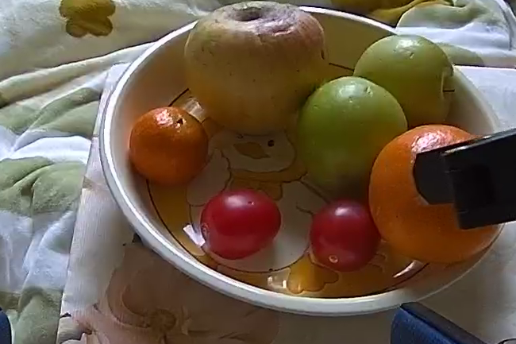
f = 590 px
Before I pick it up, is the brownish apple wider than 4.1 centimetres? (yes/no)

yes

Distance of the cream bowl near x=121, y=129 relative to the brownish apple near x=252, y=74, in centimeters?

Between the brownish apple and the cream bowl, the distance is 6.5 centimetres.

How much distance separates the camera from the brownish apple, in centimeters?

The photo places the brownish apple at a depth of 26.2 centimetres.

